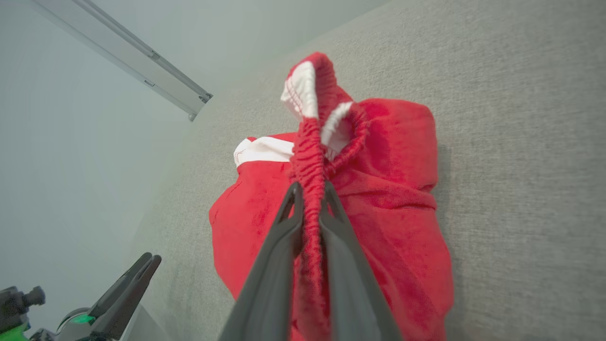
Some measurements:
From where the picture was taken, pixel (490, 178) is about 12.8 cm away.
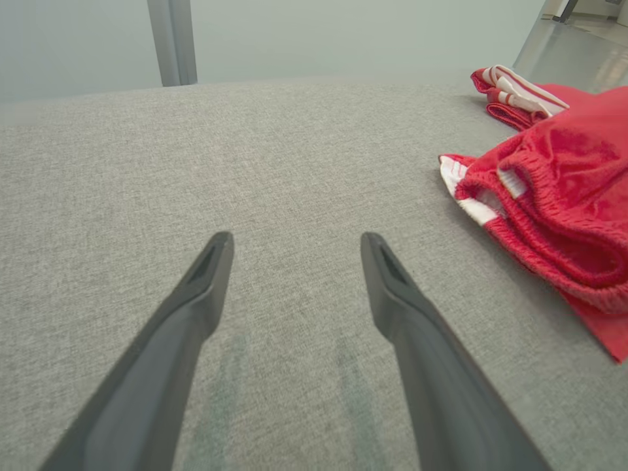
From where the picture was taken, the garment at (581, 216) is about 17.5 cm away.
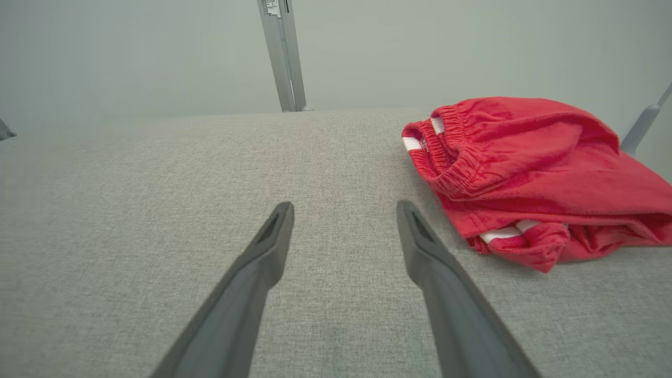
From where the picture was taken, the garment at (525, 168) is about 17.3 cm away.
